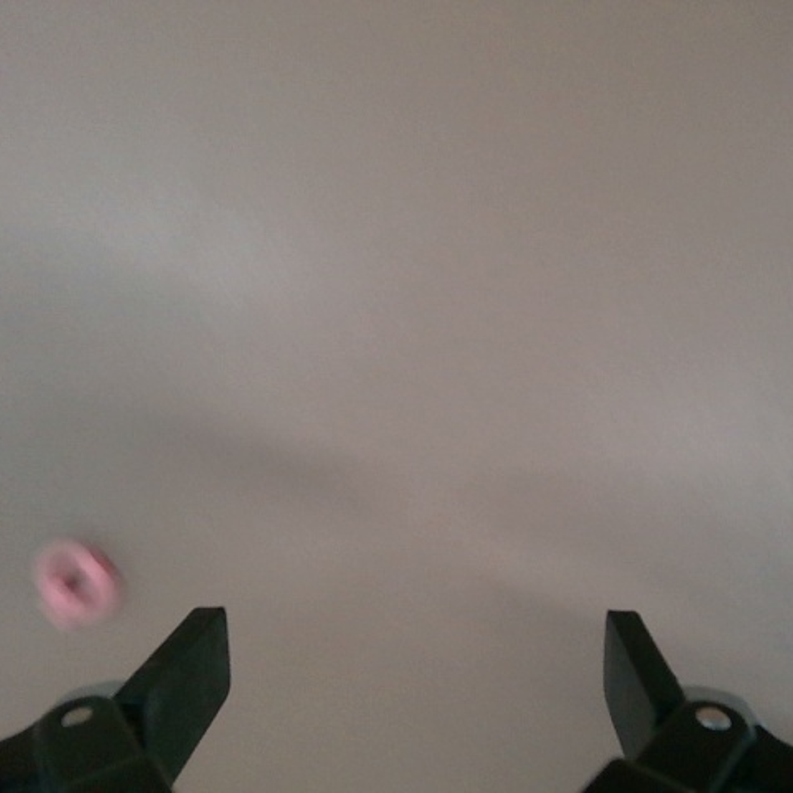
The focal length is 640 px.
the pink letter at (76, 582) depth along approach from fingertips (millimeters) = 153
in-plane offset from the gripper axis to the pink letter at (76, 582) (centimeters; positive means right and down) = [-18.2, 4.2]
